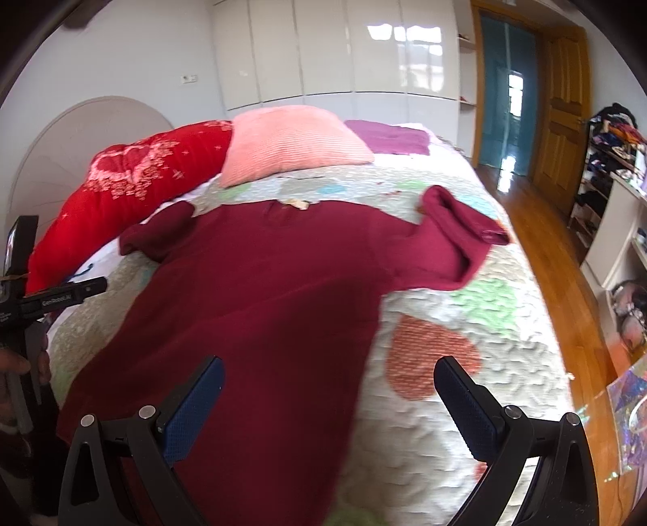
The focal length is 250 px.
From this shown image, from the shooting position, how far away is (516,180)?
210.0 cm

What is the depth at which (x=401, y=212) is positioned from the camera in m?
0.40

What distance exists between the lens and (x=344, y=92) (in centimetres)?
156.7

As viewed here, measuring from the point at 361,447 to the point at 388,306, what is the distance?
147 millimetres

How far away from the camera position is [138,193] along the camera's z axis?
0.50 metres

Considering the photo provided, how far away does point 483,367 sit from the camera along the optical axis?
190 mm

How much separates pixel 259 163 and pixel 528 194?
8.900 feet

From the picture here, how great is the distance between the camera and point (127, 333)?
0.791 feet

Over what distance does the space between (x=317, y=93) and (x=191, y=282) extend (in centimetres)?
209.2

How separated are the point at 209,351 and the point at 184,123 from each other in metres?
2.16

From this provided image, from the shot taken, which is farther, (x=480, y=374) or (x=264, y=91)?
(x=264, y=91)

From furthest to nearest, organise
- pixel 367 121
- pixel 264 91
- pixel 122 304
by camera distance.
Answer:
pixel 264 91 → pixel 367 121 → pixel 122 304

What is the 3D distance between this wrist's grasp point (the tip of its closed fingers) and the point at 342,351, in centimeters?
8.9

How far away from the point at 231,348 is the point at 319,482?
146 mm

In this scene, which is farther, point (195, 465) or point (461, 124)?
point (461, 124)

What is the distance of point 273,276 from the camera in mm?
300

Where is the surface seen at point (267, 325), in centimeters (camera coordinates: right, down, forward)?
(-5.6, 3.9, 24.1)

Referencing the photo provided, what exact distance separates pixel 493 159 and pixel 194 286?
10.945 ft

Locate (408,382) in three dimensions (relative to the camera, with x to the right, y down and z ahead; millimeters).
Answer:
(72, 82, 195)

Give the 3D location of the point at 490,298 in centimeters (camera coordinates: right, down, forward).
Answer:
(19.7, 1.4, 25.0)

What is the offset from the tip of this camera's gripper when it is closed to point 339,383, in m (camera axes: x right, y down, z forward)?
(0.011, 0.043, 0.064)

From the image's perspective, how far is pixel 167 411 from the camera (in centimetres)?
6.3

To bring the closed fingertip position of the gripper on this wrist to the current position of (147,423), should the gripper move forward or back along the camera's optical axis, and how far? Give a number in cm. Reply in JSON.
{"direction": "back", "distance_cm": 7.5}

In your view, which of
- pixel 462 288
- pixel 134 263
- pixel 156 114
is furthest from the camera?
pixel 156 114

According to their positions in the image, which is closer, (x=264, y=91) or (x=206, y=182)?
(x=206, y=182)

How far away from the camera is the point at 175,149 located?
1.880 feet

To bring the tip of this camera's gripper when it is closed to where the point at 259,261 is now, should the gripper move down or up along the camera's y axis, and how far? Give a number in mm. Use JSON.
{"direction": "up", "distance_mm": 70}
